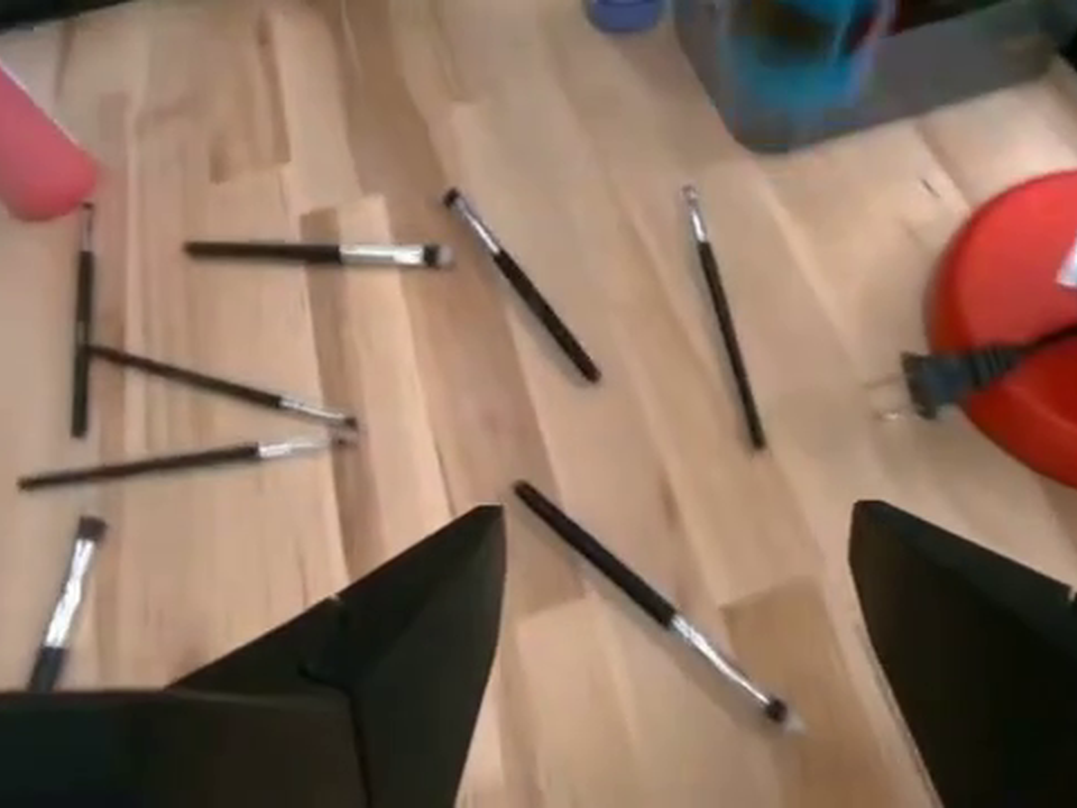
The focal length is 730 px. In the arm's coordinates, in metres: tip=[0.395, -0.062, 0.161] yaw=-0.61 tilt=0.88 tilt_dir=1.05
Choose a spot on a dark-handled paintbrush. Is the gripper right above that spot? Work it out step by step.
Dark-handled paintbrush: at (649, 604)
Spot straight below the gripper: (706, 692)
Offset right in the image ≈ -0.019 m
Offset up in the image ≈ 0.029 m
Image right, in the arm's axes = (cos(yaw), sin(yaw)) = (cos(-0.61), sin(-0.61)) = (0.820, -0.573)
Image up, in the arm's axes = (-sin(yaw), cos(yaw)) = (0.573, 0.820)
Move = offset right × image right + offset up × image up = -0.019 × (0.820, -0.573) + 0.029 × (0.573, 0.820) = (0.001, 0.035) m
Goal = tip + move = (0.395, -0.062) + (0.001, 0.035) = (0.396, -0.027) m
Length of the move = √(0.001² + 0.035²) = 0.035 m
Lined up (within 0.02 m)? 0.035 ≥ 0.02, so no
